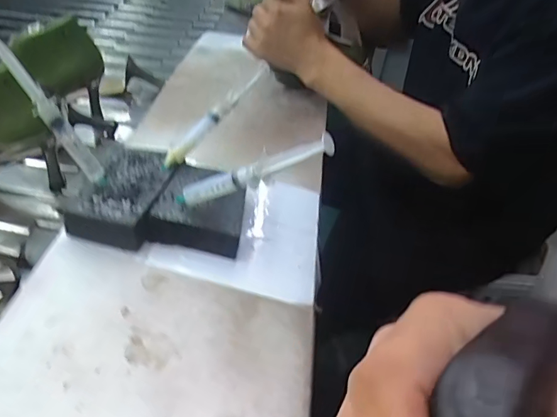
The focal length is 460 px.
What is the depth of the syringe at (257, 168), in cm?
39.0
